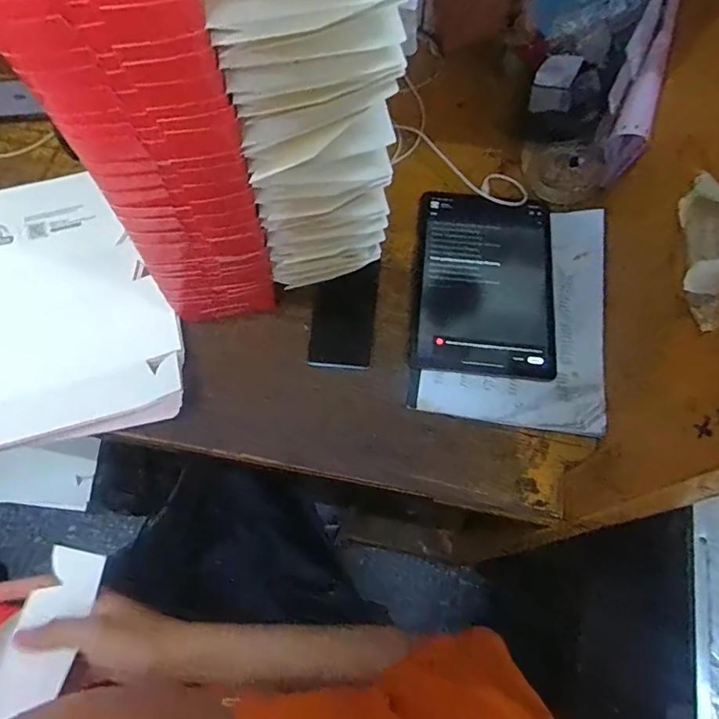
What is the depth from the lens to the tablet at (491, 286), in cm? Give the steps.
Edges: (482, 197), (482, 374)
True span parallel to the image plane ~ 21.0 cm
Apparent span = 374 - 197 = 177 px
Focal length ~ 530 px
Distance from the camera = focal length * true span / apparent span = 530 * 21.0 / 177 = 62.9 cm
